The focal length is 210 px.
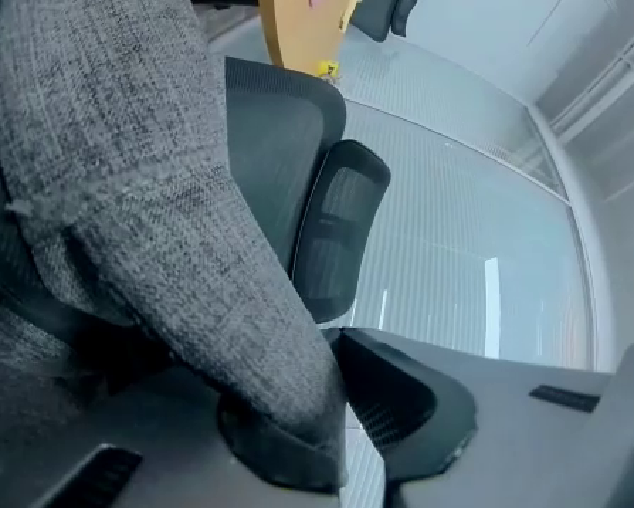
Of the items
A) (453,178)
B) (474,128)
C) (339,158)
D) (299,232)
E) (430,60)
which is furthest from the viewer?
(430,60)

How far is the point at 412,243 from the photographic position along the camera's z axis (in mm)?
613

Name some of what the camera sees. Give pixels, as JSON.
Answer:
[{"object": "bag", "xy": [124, 144]}]

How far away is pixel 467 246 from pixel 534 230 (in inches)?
18.60

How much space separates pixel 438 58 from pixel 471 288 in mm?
1615

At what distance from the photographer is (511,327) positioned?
57.1cm

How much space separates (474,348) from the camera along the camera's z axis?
0.55 meters

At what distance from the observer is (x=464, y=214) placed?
2.170 feet

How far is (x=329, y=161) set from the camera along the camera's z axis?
0.35 metres

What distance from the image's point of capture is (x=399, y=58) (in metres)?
0.91

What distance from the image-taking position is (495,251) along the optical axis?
640mm

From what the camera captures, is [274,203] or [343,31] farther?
[343,31]

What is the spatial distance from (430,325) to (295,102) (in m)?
0.63

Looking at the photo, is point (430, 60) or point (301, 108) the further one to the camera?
point (430, 60)

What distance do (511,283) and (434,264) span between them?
14.17 inches

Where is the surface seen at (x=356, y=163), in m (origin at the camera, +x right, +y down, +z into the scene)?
(0.070, -0.162, 0.357)

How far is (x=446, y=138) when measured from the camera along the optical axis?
0.75 m

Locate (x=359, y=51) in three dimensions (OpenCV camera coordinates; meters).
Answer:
(0.218, -1.136, 0.874)
